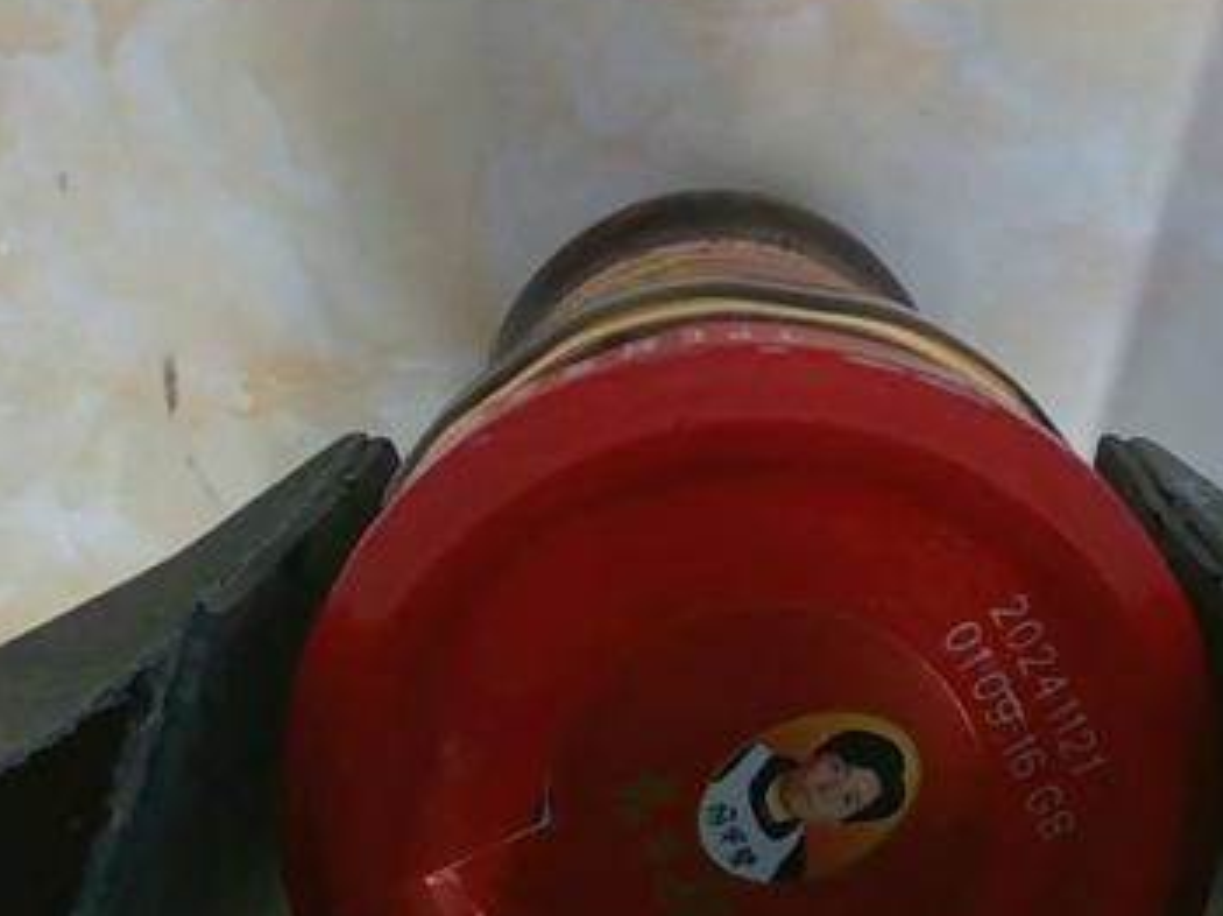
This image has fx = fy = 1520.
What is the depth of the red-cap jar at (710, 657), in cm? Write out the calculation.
Physical size ≈ 6.0 cm
Edge pixels: (305, 657), (1200, 657)
Size in pixels = 1200 - 305 = 895 px
Distance from the camera = focal length * physical size / size in pixels = 1520 * 6.0 / 895 = 10.2 cm
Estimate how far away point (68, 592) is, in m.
0.235
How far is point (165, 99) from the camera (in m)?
0.225
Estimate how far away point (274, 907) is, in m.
0.101
